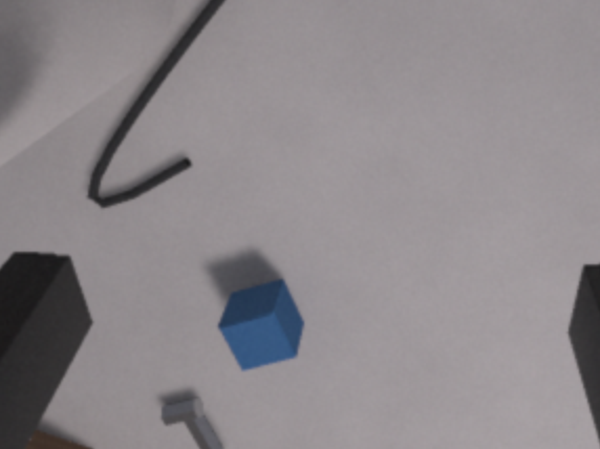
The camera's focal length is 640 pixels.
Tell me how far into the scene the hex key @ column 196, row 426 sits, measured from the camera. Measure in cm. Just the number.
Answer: 28.2
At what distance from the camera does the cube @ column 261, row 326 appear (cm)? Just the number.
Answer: 23.4
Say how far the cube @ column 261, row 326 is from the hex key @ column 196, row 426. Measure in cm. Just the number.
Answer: 7.4
